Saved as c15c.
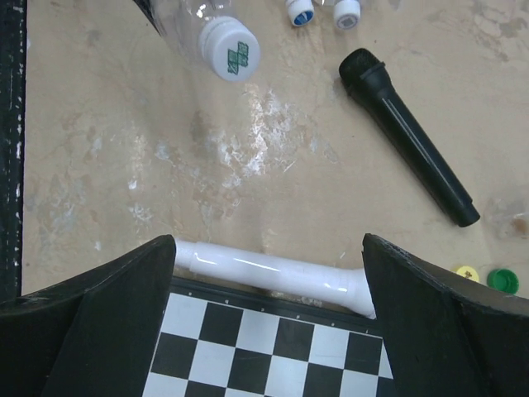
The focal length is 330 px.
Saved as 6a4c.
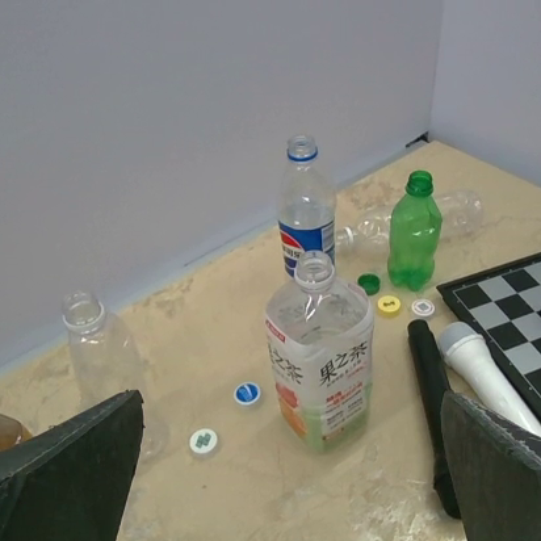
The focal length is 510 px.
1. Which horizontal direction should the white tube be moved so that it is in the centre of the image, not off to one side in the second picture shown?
left
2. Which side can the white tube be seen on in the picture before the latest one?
right
